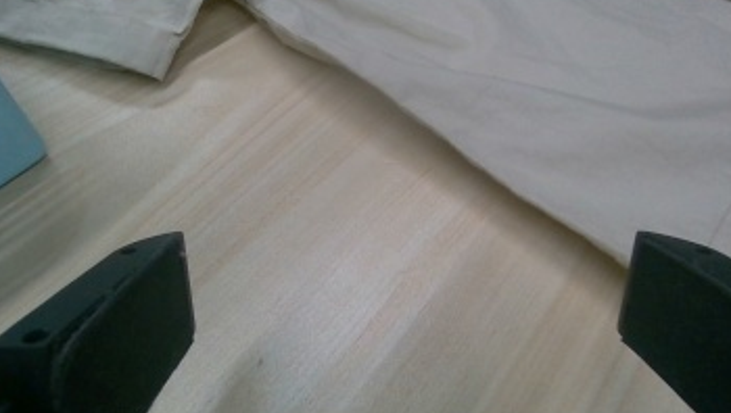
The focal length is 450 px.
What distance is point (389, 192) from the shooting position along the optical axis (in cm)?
15.4

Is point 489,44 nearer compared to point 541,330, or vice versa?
point 541,330

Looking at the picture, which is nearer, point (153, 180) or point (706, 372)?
point (706, 372)

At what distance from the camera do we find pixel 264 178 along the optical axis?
0.506 feet

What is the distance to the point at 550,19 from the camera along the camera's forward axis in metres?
0.207

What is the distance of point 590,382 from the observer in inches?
4.86

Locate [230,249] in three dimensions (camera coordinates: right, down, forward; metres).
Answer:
(-0.042, 0.013, 0.139)

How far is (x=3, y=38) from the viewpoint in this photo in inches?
7.05

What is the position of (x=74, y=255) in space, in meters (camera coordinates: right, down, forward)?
(-0.088, 0.015, 0.135)

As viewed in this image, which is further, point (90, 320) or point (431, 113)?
point (431, 113)

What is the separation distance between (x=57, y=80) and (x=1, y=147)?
4.8 centimetres

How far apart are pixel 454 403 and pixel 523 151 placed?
0.272 feet

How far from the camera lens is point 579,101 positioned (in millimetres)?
161

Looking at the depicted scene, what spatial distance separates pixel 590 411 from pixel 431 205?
0.244ft

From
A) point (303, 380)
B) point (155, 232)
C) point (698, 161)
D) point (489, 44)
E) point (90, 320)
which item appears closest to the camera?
point (90, 320)

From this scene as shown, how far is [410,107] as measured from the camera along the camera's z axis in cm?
15.3

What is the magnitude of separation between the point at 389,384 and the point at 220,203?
78mm

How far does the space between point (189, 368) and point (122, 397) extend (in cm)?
5.4

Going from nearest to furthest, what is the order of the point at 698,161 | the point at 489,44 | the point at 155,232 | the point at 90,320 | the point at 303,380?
the point at 90,320 < the point at 303,380 < the point at 155,232 < the point at 698,161 < the point at 489,44

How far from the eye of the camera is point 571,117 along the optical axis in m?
0.157

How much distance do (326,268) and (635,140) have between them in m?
0.113

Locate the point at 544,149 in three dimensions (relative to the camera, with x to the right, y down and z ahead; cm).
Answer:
(5.9, -1.9, 15.2)

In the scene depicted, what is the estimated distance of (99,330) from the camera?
0.204ft
